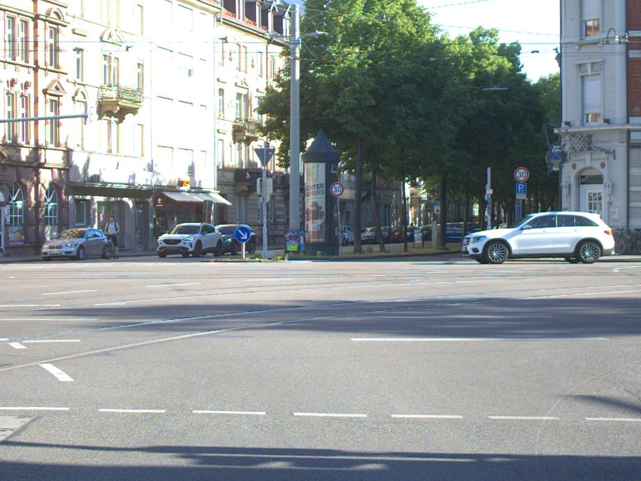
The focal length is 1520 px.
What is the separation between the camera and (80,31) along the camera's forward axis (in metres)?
76.4

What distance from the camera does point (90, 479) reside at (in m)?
8.31

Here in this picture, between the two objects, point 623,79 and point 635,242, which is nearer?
point 635,242

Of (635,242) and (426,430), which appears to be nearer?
(426,430)

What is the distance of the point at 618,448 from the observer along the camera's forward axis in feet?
31.8

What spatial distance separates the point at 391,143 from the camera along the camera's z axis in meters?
74.7

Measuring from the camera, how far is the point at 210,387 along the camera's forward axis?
12.5 metres

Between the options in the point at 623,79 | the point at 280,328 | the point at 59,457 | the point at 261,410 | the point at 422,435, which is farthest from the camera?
the point at 623,79

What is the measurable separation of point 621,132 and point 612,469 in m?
50.5

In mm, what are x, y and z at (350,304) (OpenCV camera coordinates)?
(454, 962, 22993)

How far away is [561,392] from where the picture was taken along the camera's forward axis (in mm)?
12583

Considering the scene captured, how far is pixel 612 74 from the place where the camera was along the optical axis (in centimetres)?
5868

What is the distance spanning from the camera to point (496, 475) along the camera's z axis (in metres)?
8.72

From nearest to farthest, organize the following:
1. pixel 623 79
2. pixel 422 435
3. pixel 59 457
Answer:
pixel 59 457
pixel 422 435
pixel 623 79

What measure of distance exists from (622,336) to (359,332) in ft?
10.1

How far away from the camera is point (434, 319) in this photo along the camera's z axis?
791 inches

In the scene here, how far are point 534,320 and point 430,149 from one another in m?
60.0

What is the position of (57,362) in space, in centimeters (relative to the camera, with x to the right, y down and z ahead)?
(-246, 114, 1420)

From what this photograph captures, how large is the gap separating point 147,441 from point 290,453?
95 centimetres

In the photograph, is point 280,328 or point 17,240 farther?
point 17,240

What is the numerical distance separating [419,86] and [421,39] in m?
3.05

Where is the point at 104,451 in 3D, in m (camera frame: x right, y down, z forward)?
(-1.32, 1.28, 9.25)

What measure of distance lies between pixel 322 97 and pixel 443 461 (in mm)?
60068
